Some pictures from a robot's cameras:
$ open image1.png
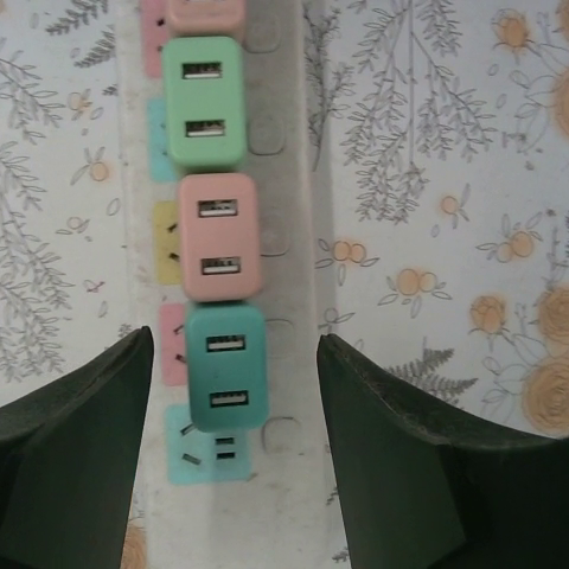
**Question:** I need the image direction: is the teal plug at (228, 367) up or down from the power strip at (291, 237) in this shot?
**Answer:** Down

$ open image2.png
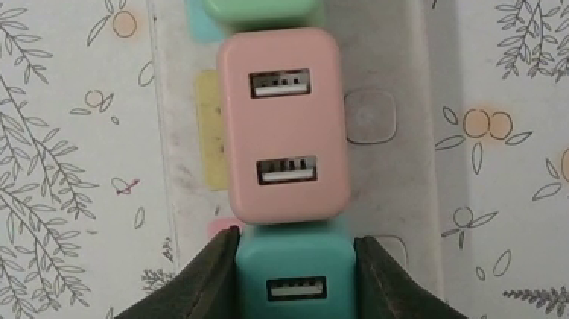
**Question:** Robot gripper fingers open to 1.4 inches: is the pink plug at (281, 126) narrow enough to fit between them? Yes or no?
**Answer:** Yes

